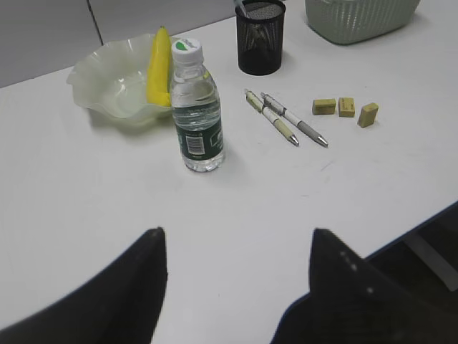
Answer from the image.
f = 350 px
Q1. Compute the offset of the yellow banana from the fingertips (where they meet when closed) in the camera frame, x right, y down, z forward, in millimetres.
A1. (-107, -130, 402)

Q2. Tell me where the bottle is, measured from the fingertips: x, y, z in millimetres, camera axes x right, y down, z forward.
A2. (-40, -102, 267)

